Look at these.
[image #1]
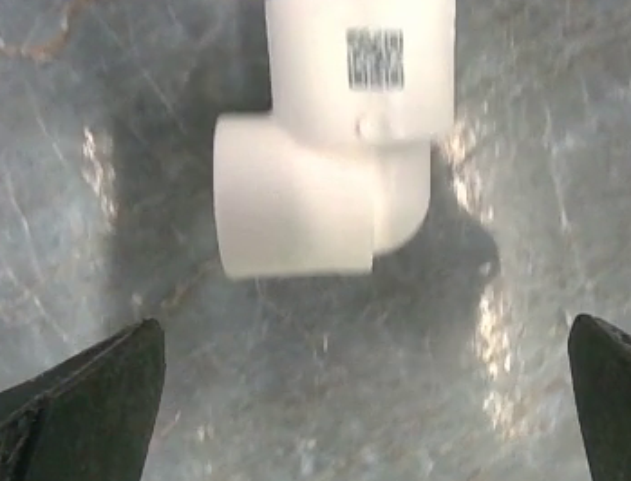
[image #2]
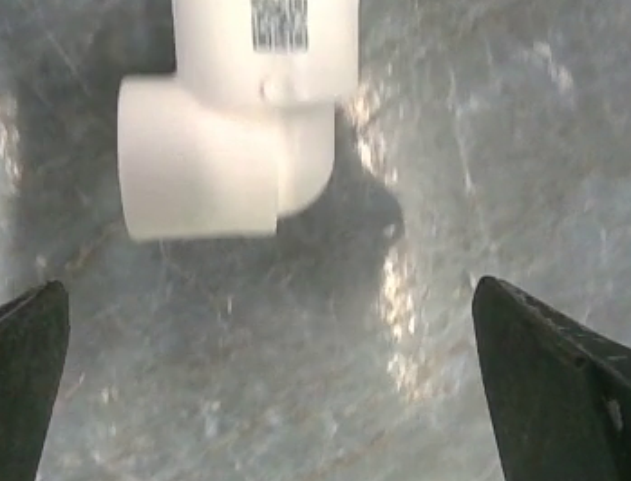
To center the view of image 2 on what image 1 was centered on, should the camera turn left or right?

left

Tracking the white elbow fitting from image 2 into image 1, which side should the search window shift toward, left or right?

right

